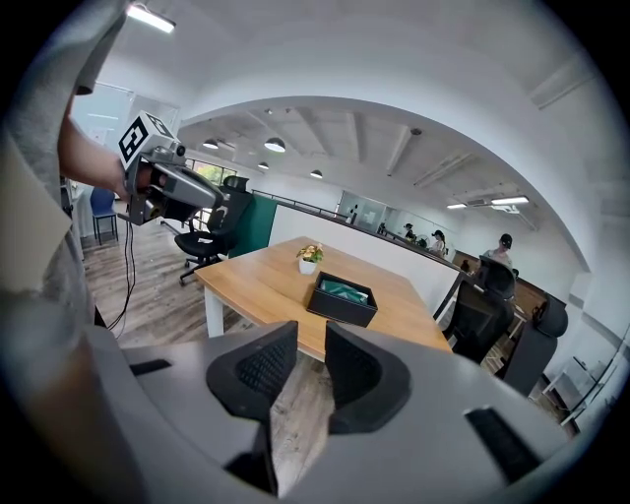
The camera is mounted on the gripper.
nearer the camera, point 244,169 or the box at 341,301 = the box at 341,301
which nearer point 438,196 vs point 387,119 = point 387,119
which nearer point 401,263 vs point 267,165 = point 401,263
